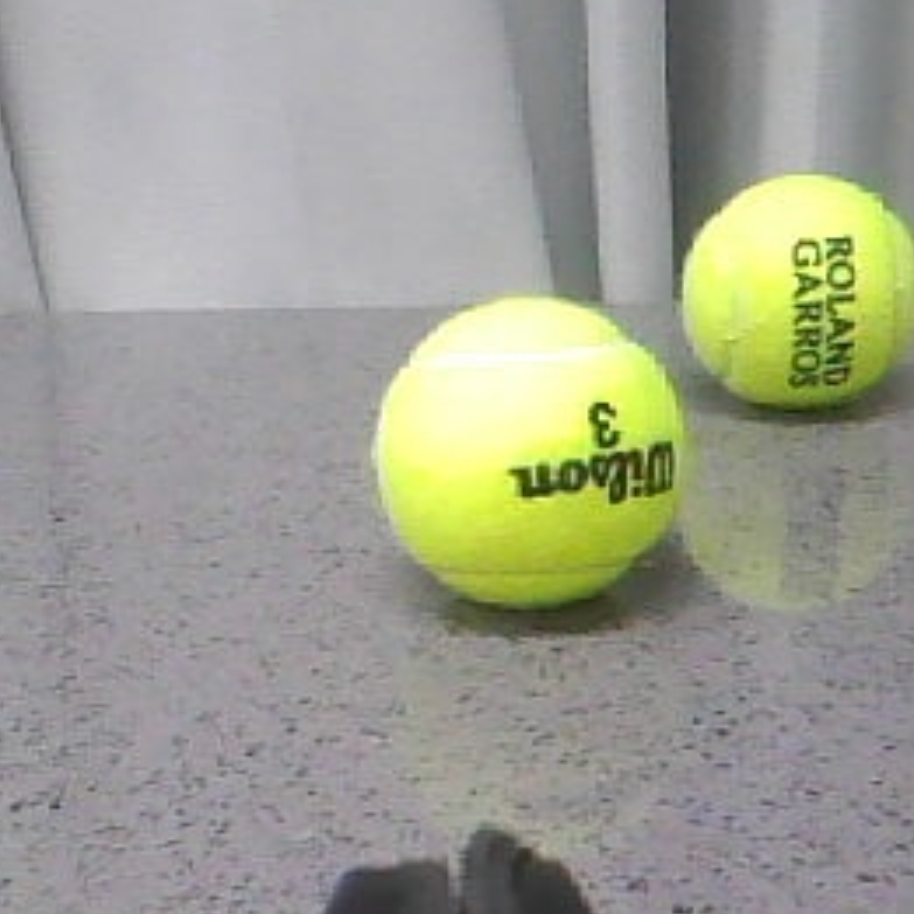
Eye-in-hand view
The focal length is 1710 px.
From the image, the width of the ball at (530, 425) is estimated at 6.4 centimeters.
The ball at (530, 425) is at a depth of 34.6 centimeters.
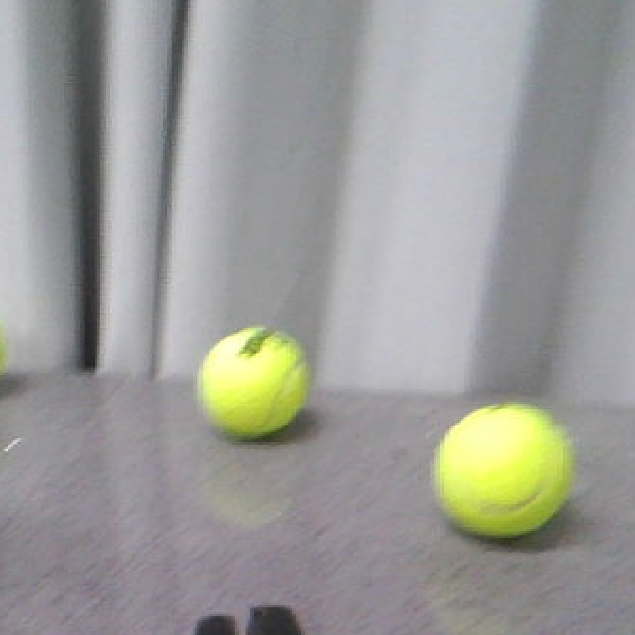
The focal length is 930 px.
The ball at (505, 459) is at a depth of 46.3 centimeters.
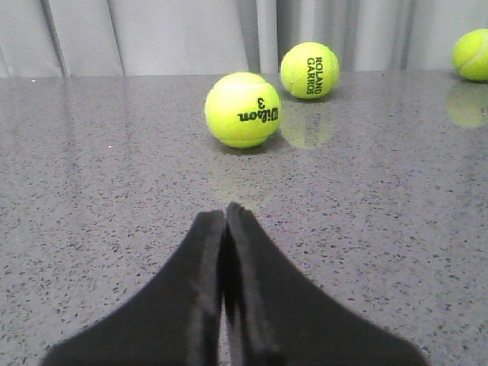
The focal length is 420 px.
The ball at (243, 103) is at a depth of 34.7 centimeters.
